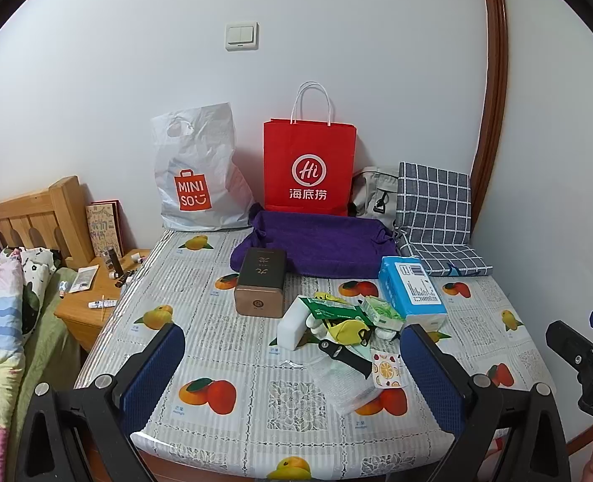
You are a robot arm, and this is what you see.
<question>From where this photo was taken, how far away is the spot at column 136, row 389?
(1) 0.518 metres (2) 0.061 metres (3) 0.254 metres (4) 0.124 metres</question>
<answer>2</answer>
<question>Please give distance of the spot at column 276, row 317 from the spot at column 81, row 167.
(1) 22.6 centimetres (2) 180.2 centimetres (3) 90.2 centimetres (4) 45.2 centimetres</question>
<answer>3</answer>
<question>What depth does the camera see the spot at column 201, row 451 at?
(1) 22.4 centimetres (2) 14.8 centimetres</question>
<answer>1</answer>
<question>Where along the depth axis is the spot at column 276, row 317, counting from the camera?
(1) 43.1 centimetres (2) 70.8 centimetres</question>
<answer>1</answer>
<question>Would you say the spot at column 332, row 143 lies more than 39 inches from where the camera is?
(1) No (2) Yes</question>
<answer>1</answer>
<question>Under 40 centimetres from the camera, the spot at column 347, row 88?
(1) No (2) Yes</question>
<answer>1</answer>
